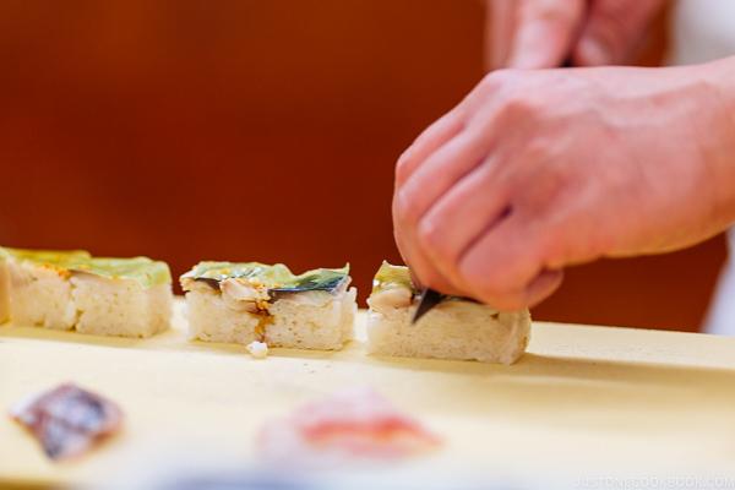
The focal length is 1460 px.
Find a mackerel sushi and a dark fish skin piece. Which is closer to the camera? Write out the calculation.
Mackerel sushi: pixel (270, 305), depth ≈ 55.7 cm
Dark fish skin piece: pixel (69, 419), depth ≈ 45.2 cm
Compare the depths: 45.2 < 55.7
Closer: dark fish skin piece
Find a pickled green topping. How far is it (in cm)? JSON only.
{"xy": [270, 277], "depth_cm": 57.1}
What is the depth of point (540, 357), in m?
0.558
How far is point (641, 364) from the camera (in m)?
0.551
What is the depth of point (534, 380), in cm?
52.7
